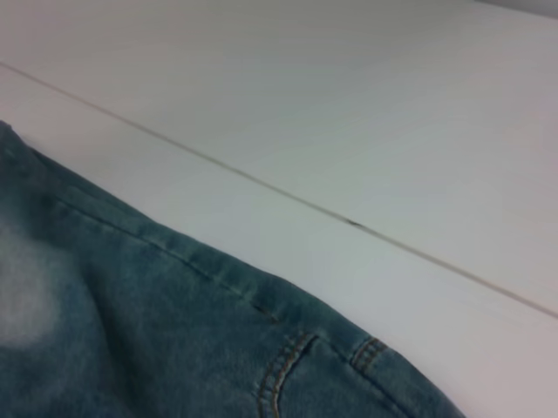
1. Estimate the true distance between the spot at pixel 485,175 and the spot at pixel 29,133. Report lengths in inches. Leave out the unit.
16.3
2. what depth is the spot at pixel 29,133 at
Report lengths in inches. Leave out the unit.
19.5
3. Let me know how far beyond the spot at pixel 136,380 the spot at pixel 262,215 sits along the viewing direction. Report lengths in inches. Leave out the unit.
5.2
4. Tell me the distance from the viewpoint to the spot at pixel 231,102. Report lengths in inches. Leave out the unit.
21.8
